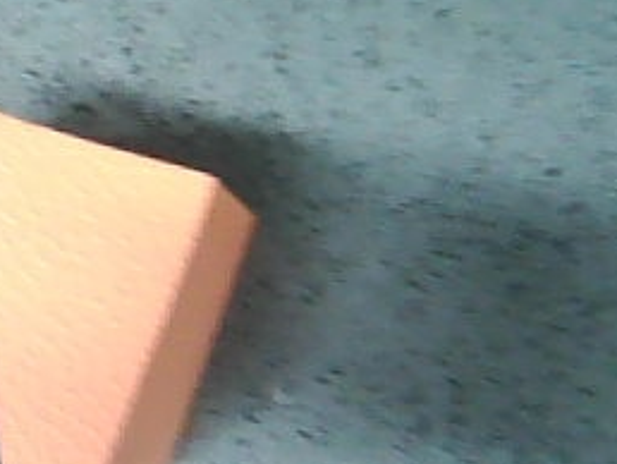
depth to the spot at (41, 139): 21 centimetres
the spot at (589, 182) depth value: 27 centimetres
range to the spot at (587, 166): 27 centimetres
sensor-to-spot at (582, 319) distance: 26 centimetres
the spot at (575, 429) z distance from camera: 26 centimetres
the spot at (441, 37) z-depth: 27 centimetres
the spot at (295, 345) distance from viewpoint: 27 centimetres
